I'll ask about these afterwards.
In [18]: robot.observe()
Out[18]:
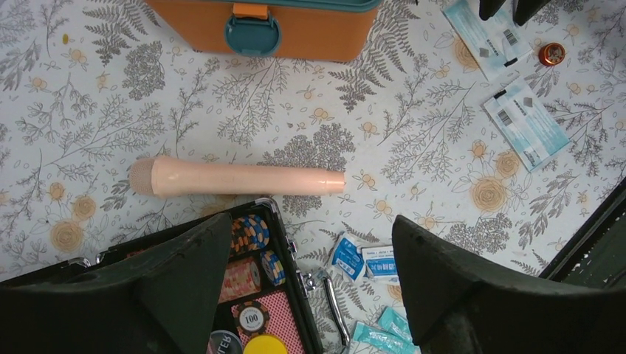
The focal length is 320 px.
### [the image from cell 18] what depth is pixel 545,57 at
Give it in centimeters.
36.4

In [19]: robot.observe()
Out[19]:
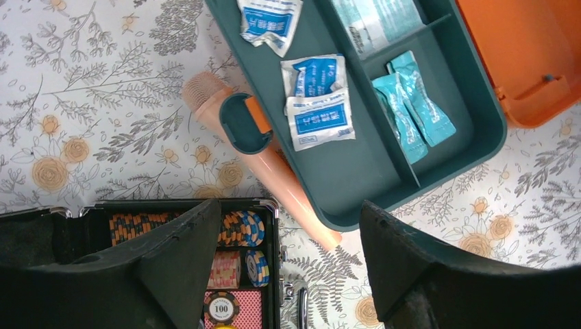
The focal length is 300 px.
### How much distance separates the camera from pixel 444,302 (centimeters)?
6.4

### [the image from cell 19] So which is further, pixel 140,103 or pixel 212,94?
pixel 140,103

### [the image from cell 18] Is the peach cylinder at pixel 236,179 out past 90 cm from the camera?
no

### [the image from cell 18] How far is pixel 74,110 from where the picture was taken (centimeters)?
38.1

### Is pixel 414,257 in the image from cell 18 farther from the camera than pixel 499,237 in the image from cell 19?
no

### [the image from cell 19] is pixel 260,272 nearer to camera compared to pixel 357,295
yes

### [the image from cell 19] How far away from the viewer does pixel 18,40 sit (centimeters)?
31.9

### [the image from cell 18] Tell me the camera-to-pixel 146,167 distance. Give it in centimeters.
33.5

